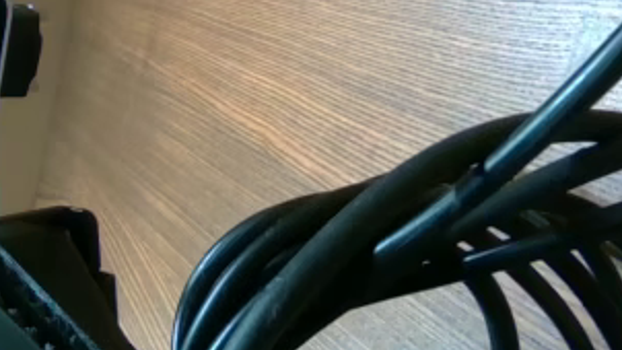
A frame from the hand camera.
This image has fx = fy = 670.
What's the depth to the surface at x=600, y=11 in centimeters? Return JSON.
Answer:
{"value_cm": 23.0}
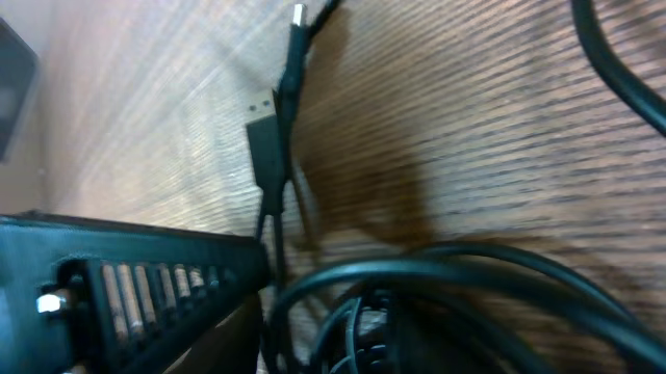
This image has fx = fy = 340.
What's the depth to the surface at x=34, y=231 in centimeters? Return JSON.
Answer:
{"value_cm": 8.6}
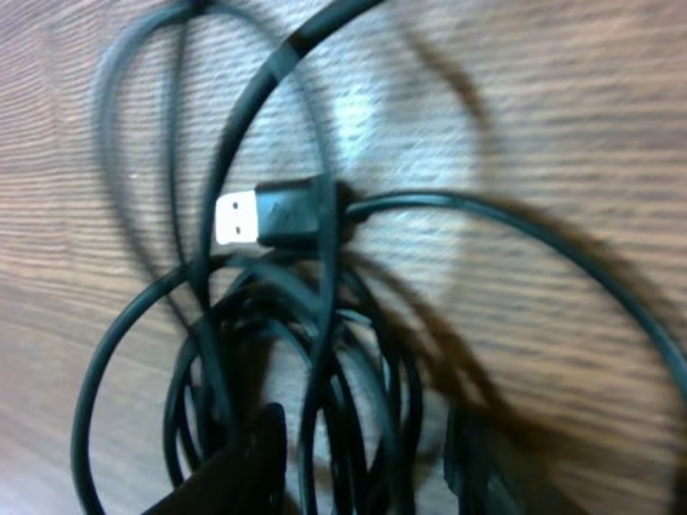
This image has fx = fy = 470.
What's the depth to the surface at x=276, y=96 in centimeters? Return JSON.
Answer:
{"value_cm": 11.2}
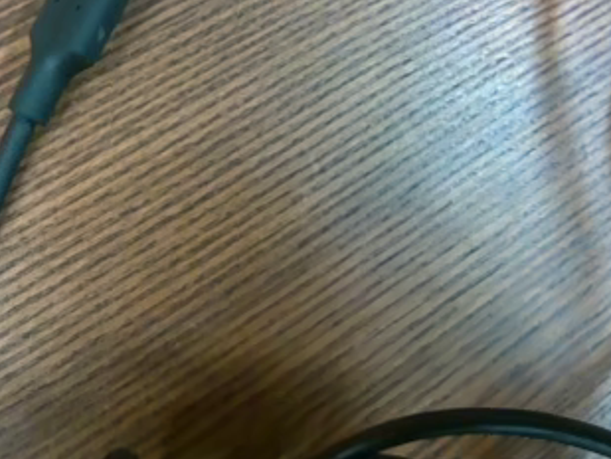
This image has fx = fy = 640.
What's the depth to the surface at x=578, y=305 in centimeters? Return JSON.
Answer:
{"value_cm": 14.2}
